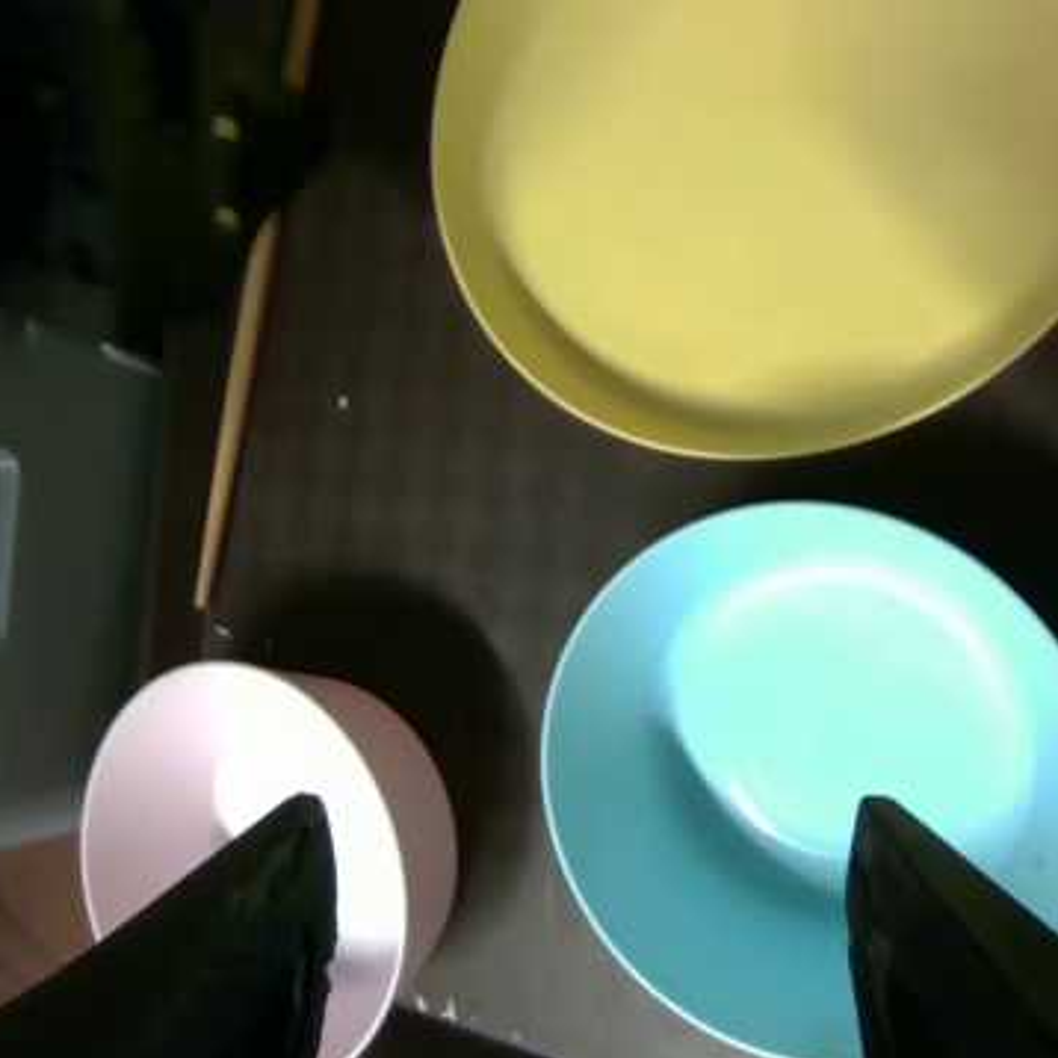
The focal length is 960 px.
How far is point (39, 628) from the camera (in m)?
0.304
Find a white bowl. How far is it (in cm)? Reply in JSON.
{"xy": [237, 737], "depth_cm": 30.5}
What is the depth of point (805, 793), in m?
0.245
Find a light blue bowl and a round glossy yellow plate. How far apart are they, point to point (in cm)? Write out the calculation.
Light blue bowl: at (814, 666), depth ≈ 24.3 cm
Round glossy yellow plate: at (787, 196), depth ≈ 24.9 cm
Gap across the image ≈ 12.1 cm
Depth gap = 24.9 - 24.3 = 0.6 cm
Straight-line distance = sqrt(gap across the image^2 + depth gap^2) = sqrt(12.1^2 + 0.6^2) = 12.1 cm
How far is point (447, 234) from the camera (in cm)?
26.9
